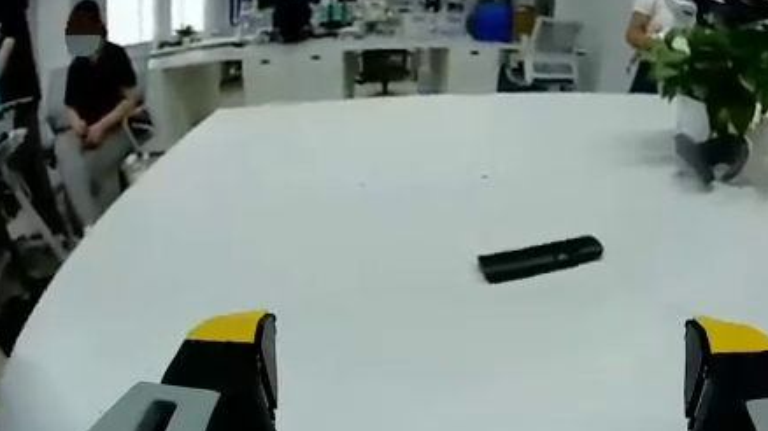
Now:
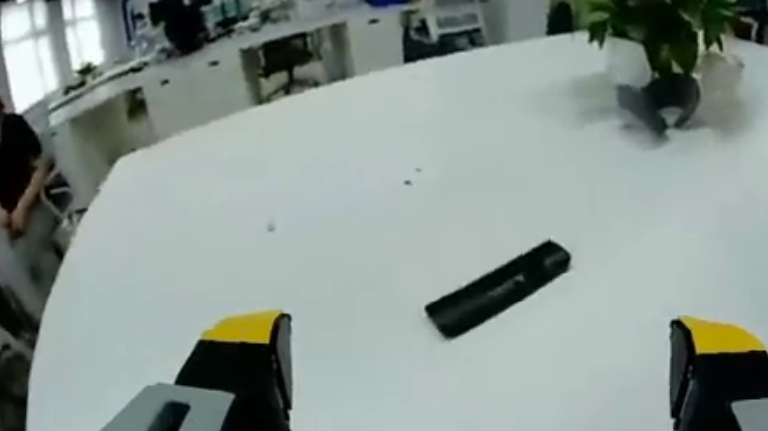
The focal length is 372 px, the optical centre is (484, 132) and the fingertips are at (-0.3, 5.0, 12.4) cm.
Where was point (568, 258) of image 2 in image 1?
[601, 251]
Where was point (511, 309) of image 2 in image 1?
[547, 275]
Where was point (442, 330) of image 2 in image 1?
[488, 277]
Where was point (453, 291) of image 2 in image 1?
[504, 251]
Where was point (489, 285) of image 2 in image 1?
[533, 254]
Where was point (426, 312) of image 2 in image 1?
[478, 261]
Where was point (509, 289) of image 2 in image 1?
[548, 262]
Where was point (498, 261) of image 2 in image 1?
[544, 243]
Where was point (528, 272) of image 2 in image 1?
[567, 253]
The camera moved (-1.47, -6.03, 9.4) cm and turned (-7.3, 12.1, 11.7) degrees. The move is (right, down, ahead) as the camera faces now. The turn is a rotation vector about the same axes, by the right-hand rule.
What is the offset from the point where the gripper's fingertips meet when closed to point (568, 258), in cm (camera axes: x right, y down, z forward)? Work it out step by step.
Match in image 1: (601, 251)
Lens distortion: small
With the camera's turn undone = (601, 251) rotated by (7.3, -12.1, -11.7) degrees = (532, 180)
Shift in y = 180 - 258 = -78 px
Pixels from centre = 180 - 132 = 48 px
Depth = (focal length * move down - pixels from centre * move ahead) / shift = (372 * (-6.03) - 48 * 9.4) / (-78) = (-2243.16 - 451.2) / (-78) = -2694.36 / (-78) = 34.5 cm
Right of the camera ≈ 8.4 cm
Down from the camera ≈ 12.4 cm
Offset = (right, down, depth) - fingertips = (8.4, 12.4, 34.5) - (-0.3, 5.0, 12.4) = (8.7, 7.4, 22.1) cm
Would closing now pinch that exact spot? no
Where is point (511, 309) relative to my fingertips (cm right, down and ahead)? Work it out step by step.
Match in image 1: (547, 275)
Lens distortion: small
With the camera's turn undone = (547, 275) rotated by (7.3, -12.1, -11.7) degrees = (489, 214)
Shift in y = 214 - 309 = -95 px
Pixels from centre = 214 - 132 = 82 px
Depth = (focal length * move down - pixels from centre * move ahead) / shift = (372 * (-6.03) - 82 * 9.4) / (-95) = (-2243.16 - 770.8) / (-95) = -3013.96 / (-95) = 31.7 cm
Right of the camera ≈ 2.5 cm
Down from the camera ≈ 16.4 cm
Offset = (right, down, depth) - fingertips = (2.5, 16.4, 31.7) - (-0.3, 5.0, 12.4) = (2.8, 11.4, 19.3) cm
Would closing now pinch that exact spot? no
